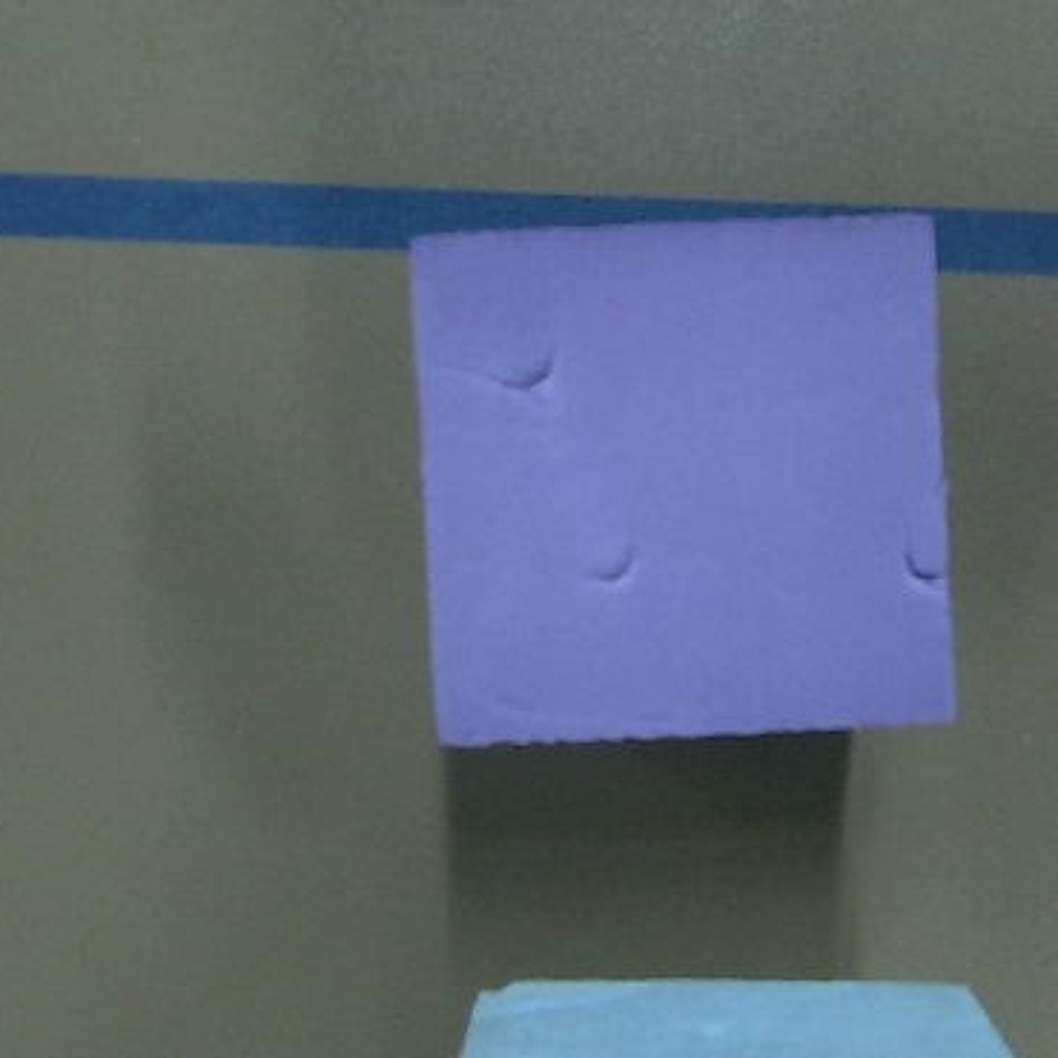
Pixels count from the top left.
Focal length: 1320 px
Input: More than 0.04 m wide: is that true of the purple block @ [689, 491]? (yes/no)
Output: Yes
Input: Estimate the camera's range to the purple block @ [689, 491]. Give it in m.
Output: 0.151
